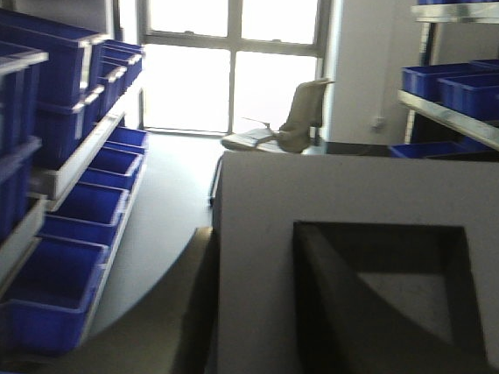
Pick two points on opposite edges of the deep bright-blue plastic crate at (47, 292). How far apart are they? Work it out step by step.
Actual size ≈ 37.2 cm
Opposite edges: (27, 352), (66, 239)
Size in the image = √((66 - 27)² + (352 - 239)²) = 120 px
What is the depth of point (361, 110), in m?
3.983
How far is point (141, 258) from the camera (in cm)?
216.9
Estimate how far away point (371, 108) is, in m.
3.976
